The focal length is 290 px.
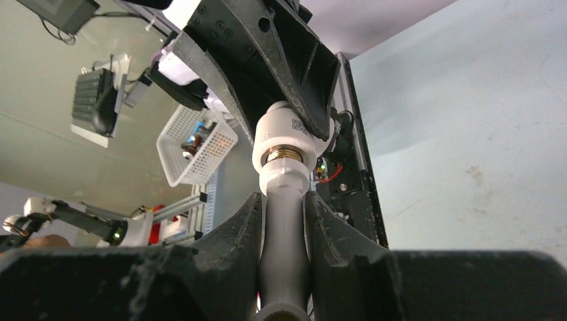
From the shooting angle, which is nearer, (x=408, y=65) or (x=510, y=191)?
(x=510, y=191)

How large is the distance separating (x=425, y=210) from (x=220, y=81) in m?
0.424

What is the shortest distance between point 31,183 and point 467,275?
221.2 centimetres

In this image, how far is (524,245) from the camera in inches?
15.34

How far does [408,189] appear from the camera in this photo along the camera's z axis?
52.1 centimetres

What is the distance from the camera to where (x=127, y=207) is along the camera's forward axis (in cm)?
205.4

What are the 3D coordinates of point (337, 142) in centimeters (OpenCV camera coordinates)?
(10.3, -3.6, 57.6)

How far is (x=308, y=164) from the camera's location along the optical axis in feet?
0.549

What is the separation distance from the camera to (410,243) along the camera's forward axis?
48.1 cm

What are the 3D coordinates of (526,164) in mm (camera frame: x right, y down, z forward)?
(360, 6, 425)

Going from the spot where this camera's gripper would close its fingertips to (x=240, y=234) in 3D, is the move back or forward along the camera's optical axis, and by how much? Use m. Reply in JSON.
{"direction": "back", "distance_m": 0.060}

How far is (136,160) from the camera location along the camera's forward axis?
1673 mm

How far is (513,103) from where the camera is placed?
469mm

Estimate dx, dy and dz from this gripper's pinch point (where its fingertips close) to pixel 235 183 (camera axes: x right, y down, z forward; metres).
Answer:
(-0.147, 0.048, 0.688)

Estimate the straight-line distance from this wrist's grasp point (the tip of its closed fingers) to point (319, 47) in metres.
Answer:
0.115

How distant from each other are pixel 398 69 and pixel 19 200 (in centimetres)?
206.8

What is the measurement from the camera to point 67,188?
1743 mm

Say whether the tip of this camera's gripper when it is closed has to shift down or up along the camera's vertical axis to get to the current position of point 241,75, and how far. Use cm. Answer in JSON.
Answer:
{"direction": "up", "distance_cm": 8.3}

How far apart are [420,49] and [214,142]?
0.580 meters

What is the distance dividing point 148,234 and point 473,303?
108.4cm

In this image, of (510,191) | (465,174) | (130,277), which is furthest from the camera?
(465,174)

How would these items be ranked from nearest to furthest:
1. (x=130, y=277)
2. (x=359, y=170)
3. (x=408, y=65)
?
(x=130, y=277) < (x=359, y=170) < (x=408, y=65)

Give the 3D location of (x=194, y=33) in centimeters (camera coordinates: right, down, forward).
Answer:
(-6.6, -9.2, 20.6)

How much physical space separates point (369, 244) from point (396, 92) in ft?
1.994

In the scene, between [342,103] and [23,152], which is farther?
[23,152]

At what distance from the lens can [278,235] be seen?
0.118 metres
